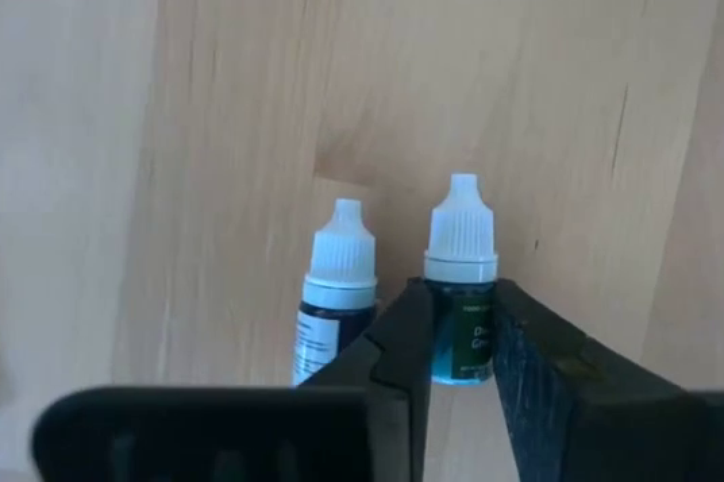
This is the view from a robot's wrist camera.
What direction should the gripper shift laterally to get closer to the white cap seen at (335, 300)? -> left
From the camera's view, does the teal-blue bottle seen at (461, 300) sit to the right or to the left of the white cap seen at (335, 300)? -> right
